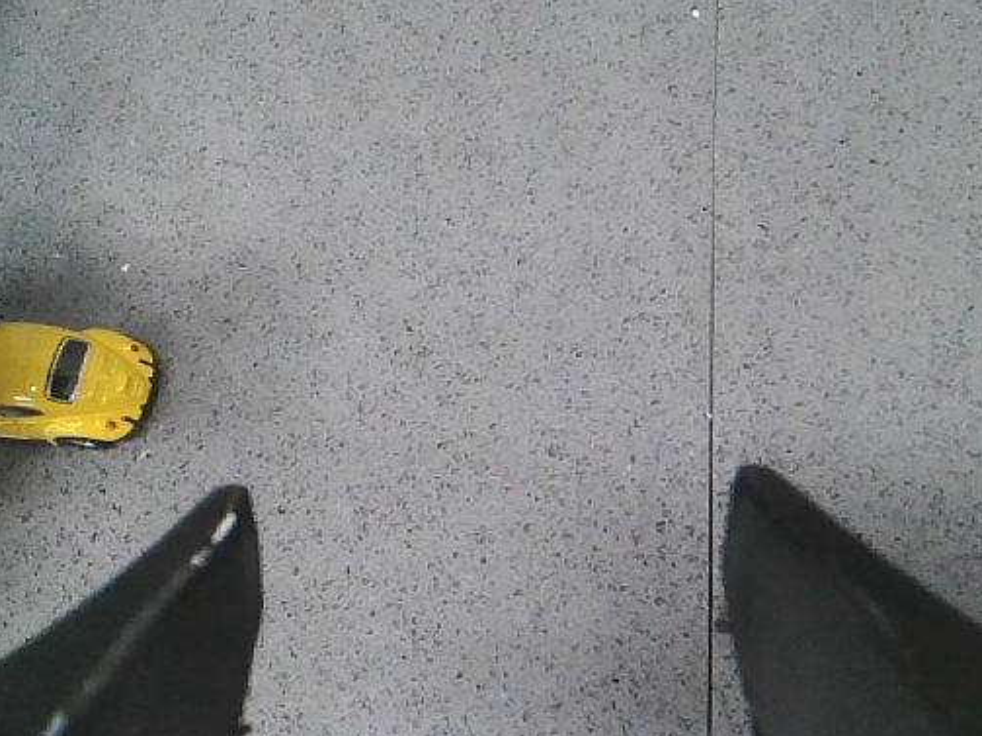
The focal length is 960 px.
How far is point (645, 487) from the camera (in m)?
0.339
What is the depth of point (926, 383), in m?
0.333
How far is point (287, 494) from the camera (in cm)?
36.7
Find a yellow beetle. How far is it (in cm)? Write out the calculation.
Pixel: (51, 385)
Endpoints: (23, 437), (32, 324)
Span in the image = √((32 − 23)² + (437 − 324)²) = 113 px
True span ≈ 4.4 cm
Depth = focal length × true span ÷ span in the image = 960 × 4.4 ÷ 113 = 37.4 cm
